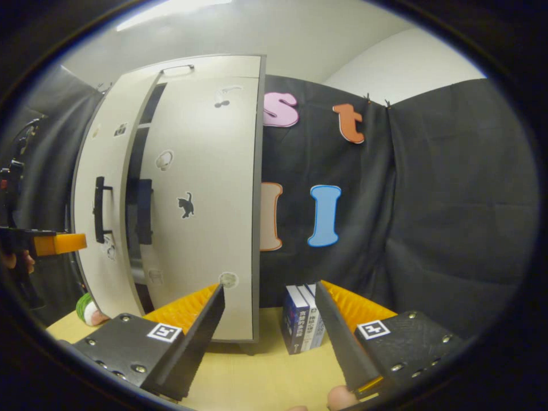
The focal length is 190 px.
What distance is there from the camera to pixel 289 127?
69.8 centimetres

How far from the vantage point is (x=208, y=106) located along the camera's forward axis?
0.345 meters

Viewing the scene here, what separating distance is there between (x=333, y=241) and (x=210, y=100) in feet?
2.419

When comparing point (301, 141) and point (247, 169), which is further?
point (301, 141)

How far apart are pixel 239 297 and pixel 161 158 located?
39.4 centimetres

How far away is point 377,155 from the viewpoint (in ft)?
2.371

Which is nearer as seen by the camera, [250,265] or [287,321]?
[250,265]

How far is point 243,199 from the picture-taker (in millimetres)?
359

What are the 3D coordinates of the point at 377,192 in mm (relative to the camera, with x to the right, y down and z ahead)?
(462, -70, 715)

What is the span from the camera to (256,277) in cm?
36.5

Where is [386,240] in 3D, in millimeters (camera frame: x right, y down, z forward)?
(552, 191, 755)

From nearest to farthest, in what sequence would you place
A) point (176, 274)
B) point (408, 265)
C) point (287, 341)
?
point (176, 274), point (287, 341), point (408, 265)

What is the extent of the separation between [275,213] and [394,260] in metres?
0.620

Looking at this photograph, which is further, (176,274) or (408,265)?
(408,265)

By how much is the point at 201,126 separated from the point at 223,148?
0.085m

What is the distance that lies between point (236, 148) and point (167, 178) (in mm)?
163

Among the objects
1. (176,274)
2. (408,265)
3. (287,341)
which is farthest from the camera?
(408,265)

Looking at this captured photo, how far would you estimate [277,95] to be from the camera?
691 mm

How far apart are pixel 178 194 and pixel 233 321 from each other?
0.368 meters

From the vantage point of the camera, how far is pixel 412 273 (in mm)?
581

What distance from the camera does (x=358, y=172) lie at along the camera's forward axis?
74.1 centimetres

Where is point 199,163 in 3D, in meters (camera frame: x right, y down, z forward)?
(-0.153, -0.099, 0.343)

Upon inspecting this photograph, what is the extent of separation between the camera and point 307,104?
2.324ft
